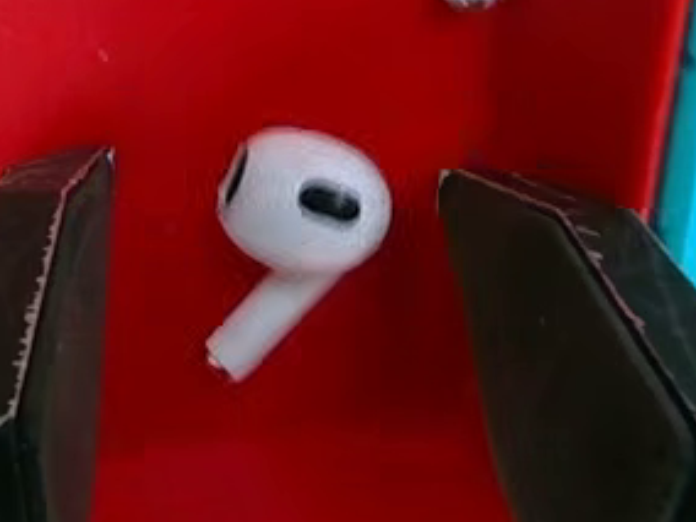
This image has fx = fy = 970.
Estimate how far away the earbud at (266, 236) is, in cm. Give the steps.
Real size: about 1.7 cm
Edge pixels: (218, 188), (323, 295)
Apparent size = sqrt((323 - 218)^2 + (295 - 188)^2) = 150 px
Depth = focal length * real size / apparent size = 970 * 1.7 / 150 = 11.0 cm
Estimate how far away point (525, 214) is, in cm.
8.9
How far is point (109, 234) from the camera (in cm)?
10.4
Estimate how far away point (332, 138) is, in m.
0.107
